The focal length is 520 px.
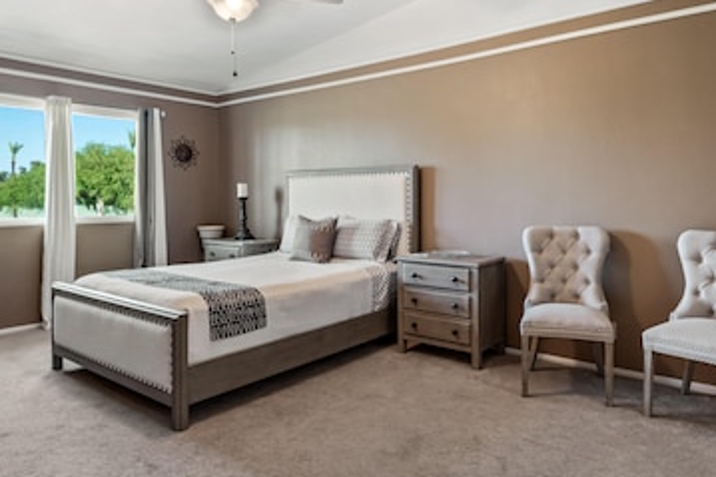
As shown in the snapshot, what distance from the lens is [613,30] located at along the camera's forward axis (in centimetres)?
343

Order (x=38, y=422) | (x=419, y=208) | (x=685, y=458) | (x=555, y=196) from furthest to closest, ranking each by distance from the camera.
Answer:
(x=419, y=208) > (x=555, y=196) > (x=38, y=422) > (x=685, y=458)

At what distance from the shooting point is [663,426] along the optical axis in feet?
9.21

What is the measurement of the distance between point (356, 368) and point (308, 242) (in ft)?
4.37

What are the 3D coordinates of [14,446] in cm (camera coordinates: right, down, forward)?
(-171, 103, 282)

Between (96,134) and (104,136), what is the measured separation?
84 millimetres

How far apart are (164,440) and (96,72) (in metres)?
4.28

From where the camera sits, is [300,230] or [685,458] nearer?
[685,458]

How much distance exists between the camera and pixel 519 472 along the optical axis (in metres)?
2.40

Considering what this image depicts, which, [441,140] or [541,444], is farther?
[441,140]

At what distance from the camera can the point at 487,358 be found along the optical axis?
4070 mm

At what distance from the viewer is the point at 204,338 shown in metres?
3.06

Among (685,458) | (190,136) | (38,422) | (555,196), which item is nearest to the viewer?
(685,458)

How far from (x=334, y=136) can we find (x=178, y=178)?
7.04ft

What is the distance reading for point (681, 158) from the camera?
3.23 m

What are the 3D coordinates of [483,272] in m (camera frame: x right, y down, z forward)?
(0.95, 0.24, 3.84)

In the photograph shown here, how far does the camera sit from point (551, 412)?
119 inches

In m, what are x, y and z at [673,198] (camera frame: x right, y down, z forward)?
(2.09, -0.27, 3.28)

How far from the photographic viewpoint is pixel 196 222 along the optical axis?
6525 mm

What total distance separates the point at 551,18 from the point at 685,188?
1571 millimetres

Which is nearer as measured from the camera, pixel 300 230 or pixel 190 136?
pixel 300 230

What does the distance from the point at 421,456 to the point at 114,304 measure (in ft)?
6.74

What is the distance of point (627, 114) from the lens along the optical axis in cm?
342
